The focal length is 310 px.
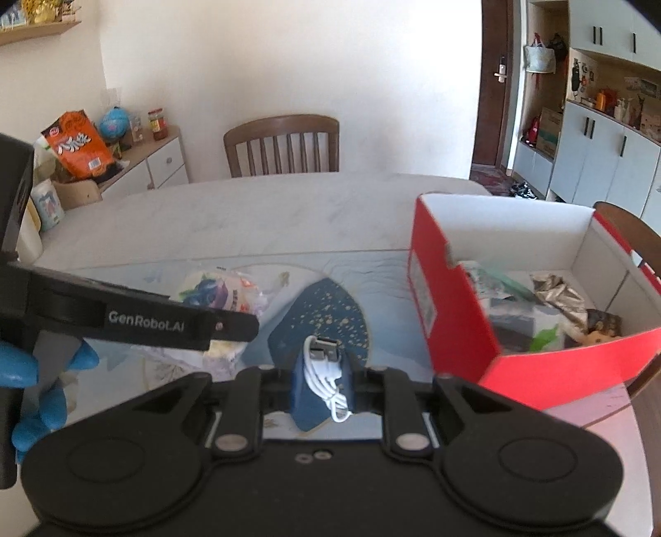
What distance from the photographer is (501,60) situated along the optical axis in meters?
1.985

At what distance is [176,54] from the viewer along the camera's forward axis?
0.894 m

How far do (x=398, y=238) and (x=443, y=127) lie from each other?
99.3 cm

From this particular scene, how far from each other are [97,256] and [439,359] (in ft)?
1.892

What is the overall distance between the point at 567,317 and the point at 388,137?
112.1cm

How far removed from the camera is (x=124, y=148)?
3.446ft

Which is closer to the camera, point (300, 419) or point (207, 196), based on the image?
point (300, 419)

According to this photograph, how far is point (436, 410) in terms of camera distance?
0.270ft

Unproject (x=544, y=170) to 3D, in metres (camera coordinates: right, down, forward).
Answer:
(1.907, -0.967, 2.021)

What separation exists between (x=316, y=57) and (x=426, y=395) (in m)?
1.253

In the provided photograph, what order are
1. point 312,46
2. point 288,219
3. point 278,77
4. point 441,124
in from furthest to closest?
point 441,124 > point 278,77 > point 312,46 > point 288,219

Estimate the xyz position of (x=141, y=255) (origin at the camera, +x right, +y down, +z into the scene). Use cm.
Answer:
(-30.5, -4.5, 44.7)

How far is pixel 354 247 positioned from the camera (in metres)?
0.427

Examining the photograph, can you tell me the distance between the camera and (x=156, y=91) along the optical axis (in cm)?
99.3

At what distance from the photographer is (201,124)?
1120 mm

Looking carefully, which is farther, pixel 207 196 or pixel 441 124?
pixel 441 124

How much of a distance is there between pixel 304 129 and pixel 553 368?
116.5 centimetres

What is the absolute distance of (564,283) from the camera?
0.264 m

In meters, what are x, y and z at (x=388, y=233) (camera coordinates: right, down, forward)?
(0.097, -0.073, 0.452)

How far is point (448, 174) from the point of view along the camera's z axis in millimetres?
1265

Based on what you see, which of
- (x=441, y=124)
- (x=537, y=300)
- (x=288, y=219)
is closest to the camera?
(x=537, y=300)

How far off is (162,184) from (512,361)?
4.025ft

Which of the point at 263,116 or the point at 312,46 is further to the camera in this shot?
the point at 263,116
